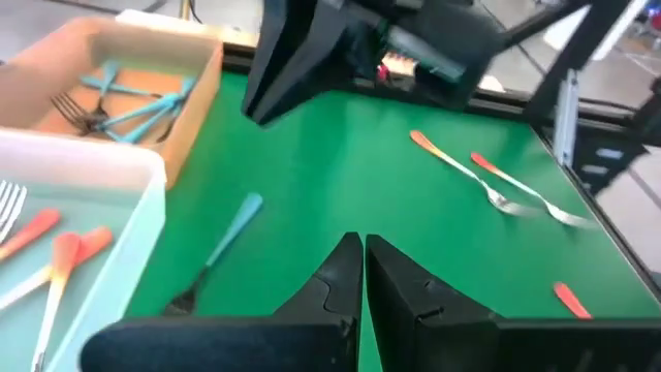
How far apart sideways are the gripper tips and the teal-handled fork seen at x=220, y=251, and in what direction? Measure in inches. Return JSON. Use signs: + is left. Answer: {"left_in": 4.4}
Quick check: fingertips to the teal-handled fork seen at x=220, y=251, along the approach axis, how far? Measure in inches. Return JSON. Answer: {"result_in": 6.6}
